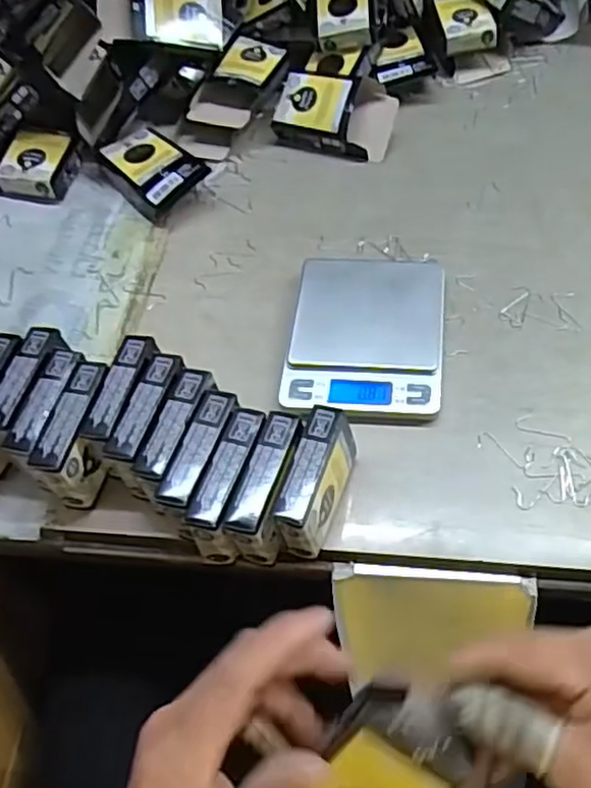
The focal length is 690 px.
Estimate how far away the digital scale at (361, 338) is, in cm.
47.3
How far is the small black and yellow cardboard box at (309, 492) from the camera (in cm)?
39.3
